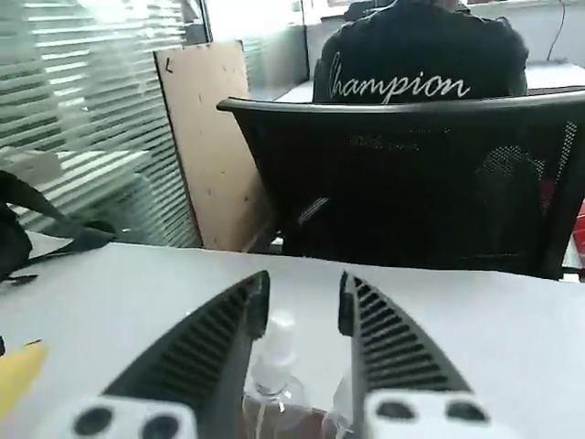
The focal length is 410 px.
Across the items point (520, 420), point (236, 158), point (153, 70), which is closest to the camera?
point (520, 420)

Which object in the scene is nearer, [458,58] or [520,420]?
[520,420]

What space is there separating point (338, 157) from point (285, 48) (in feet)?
4.466

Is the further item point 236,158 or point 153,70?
point 236,158

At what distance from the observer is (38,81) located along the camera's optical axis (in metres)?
0.767

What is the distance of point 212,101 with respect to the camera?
1215 millimetres

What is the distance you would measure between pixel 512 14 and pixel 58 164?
66.53 inches

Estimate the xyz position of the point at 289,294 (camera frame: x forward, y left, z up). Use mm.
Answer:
(483, 15, -88)

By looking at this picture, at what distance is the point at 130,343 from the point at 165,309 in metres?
0.059

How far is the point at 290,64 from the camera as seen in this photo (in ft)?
5.964

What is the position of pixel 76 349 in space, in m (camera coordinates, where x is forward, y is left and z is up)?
(0.449, 0.245, -0.141)

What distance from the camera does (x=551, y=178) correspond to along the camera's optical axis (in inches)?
18.90

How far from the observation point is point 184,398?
0.268 ft

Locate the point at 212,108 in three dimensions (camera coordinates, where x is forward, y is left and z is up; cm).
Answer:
(121.6, 26.4, 32.9)

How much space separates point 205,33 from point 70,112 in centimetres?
54.7

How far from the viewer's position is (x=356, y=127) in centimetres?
50.4

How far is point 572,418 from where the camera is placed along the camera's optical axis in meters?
0.295

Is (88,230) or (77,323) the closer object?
(77,323)

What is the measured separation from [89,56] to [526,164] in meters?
0.846

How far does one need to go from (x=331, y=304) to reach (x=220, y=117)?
939 millimetres

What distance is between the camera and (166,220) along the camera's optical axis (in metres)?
1.086

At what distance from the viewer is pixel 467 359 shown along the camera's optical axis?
353 millimetres

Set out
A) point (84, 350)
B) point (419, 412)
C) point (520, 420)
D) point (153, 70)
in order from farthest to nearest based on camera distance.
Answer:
point (153, 70) > point (84, 350) > point (520, 420) > point (419, 412)
